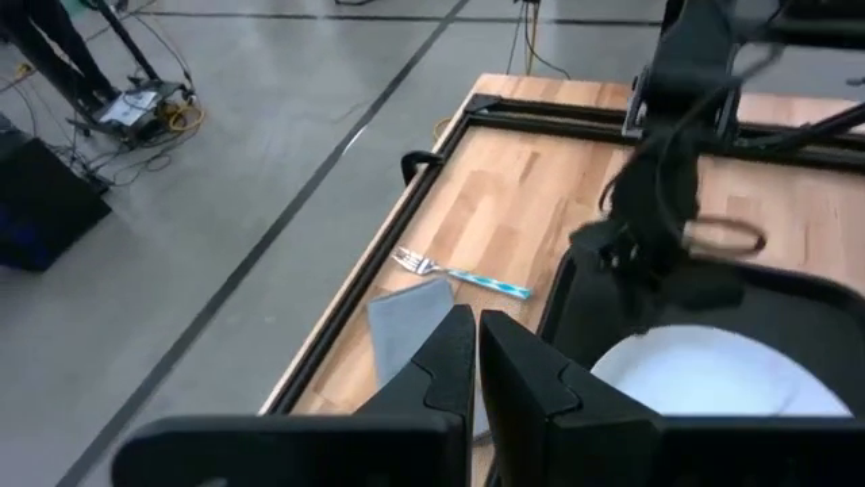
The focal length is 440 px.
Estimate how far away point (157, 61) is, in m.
3.787
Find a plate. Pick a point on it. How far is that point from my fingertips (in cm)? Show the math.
Where the fingertips would meet: pixel (477, 324), depth ≈ 11.0 cm
Plate: pixel (692, 369), depth ≈ 49.5 cm
Forward = object depth − fingertip depth = 49.5 − 11.0 = 38.5 cm
Right of the fingertips ≈ 28.1 cm
Down from the fingertips ≈ 12.0 cm
Total distance = √(forward² + right² + down²) = √(38.5² + 28.1² + 12.0²) = 49.2 cm
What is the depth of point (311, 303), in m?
1.879
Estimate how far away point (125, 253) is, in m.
2.306
